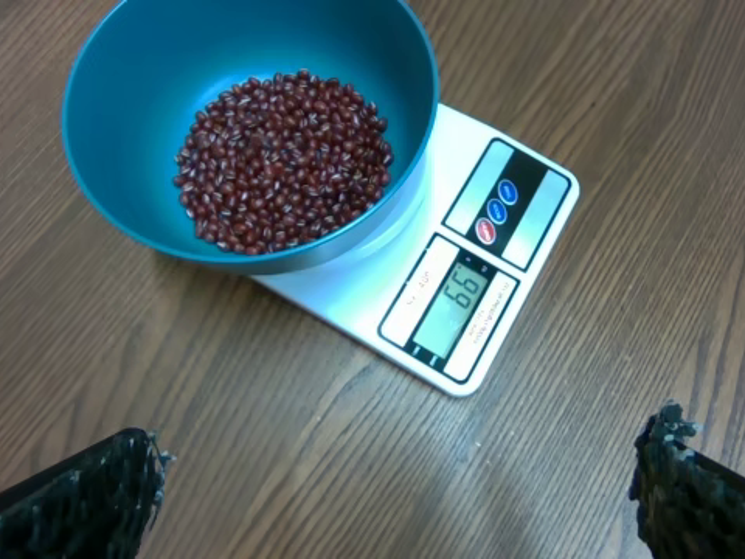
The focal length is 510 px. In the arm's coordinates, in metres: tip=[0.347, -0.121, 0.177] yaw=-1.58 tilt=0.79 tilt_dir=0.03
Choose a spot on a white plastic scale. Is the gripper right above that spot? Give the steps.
White plastic scale: pixel (422, 292)
Spot straight below the gripper: (412, 458)
Error right in the image ≈ 0.006 m
Error up in the image ≈ 0.086 m
Image right, in the arm's axes = (cos(yaw), sin(yaw)) = (cos(-1.58), sin(-1.58)) = (-0.009, -1.000)
Image up, in the arm's axes = (-sin(yaw), cos(yaw)) = (1.000, -0.009)
Move = error right × image right + error up × image up = 0.006 × (-0.009, -1.000) + 0.086 × (1.000, -0.009) = (0.086, -0.007) m
New position = tip + move = (0.347, -0.121) + (0.086, -0.007) = (0.433, -0.128) m
Length of the move = √(0.086² + (-0.007)²) = 0.086 m
Lined up (within 0.02 m)? 0.086 ≥ 0.02, so no
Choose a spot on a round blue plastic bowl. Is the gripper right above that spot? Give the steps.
Round blue plastic bowl: pixel (171, 48)
Spot straight below the gripper: (412, 458)
Error right in the image ≈ -0.127 m
Error up in the image ≈ 0.203 m
Image right, in the arm's axes = (cos(yaw), sin(yaw)) = (cos(-1.58), sin(-1.58)) = (-0.009, -1.000)
Image up, in the arm's axes = (-sin(yaw), cos(yaw)) = (1.000, -0.009)
Move = error right × image right + error up × image up = -0.127 × (-0.009, -1.000) + 0.203 × (1.000, -0.009) = (0.204, 0.125) m
New position = tip + move = (0.347, -0.121) + (0.204, 0.125) = (0.551, 0.004) m
Length of the move = √(0.204² + 0.125²) = 0.239 m
Lined up (within 0.02 m)? 0.239 ≥ 0.02, so no
